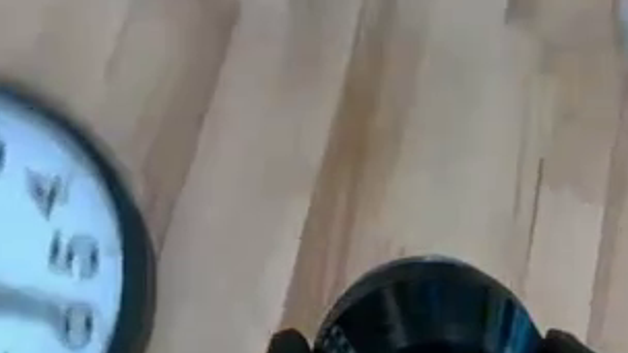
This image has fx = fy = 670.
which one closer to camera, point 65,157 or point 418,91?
point 65,157
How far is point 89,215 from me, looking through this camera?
roughly 0.345 m
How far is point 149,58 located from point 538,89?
roughly 0.250 m
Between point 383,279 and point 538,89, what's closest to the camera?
point 383,279
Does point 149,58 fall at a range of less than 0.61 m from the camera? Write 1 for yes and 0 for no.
1
